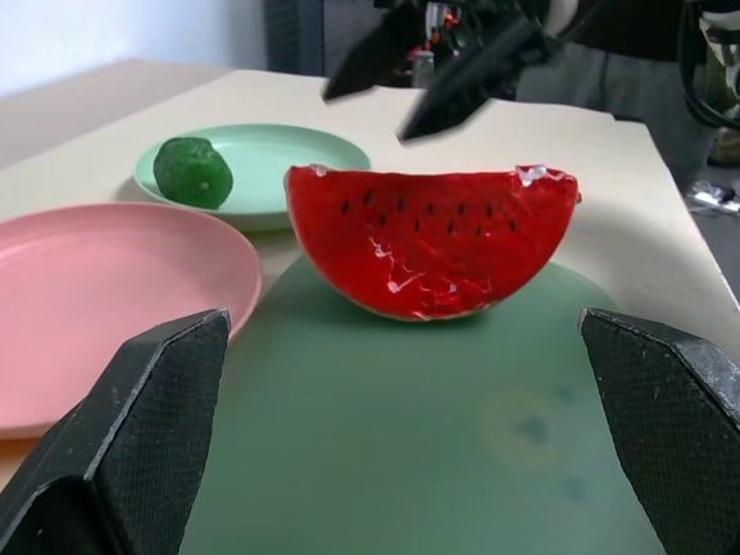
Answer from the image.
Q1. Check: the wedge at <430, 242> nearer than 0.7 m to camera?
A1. yep

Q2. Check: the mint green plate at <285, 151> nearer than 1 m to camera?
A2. yep

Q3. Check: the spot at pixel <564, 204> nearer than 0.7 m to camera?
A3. yep

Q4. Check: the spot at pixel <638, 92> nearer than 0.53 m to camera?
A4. nope

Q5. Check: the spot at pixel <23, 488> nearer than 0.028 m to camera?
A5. nope

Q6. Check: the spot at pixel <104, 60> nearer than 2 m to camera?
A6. yep

